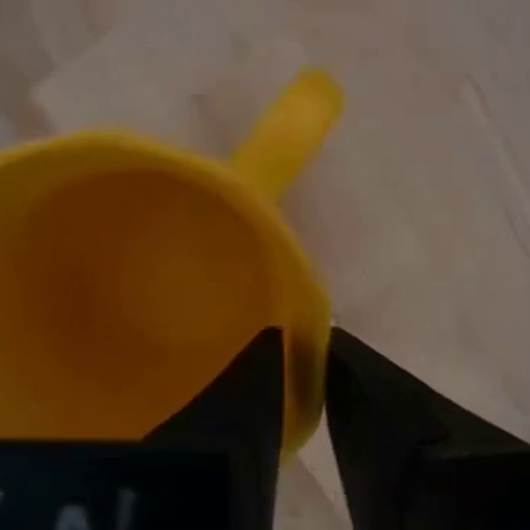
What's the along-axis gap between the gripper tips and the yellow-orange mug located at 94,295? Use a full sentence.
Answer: Measured along the approach axis, the fingertips are short of the yellow-orange mug located at 94,295 by 3.7 cm.
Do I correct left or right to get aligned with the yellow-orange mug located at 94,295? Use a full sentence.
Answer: To center on the yellow-orange mug located at 94,295, the arm must translate left.
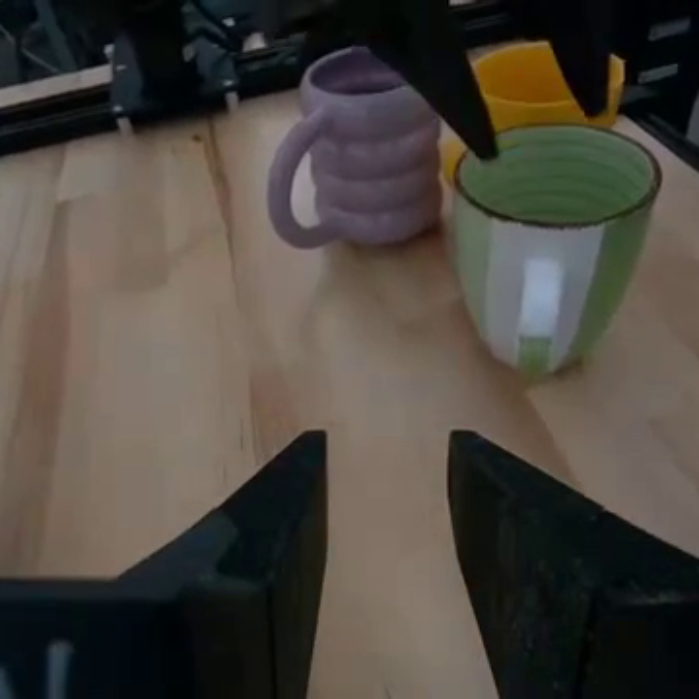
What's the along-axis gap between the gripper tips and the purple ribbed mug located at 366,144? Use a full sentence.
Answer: Measured along the approach axis, the fingertips are short of the purple ribbed mug located at 366,144 by 28.8 cm.
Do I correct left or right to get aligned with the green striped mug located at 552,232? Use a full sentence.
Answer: To center on the green striped mug located at 552,232, the arm must translate right.
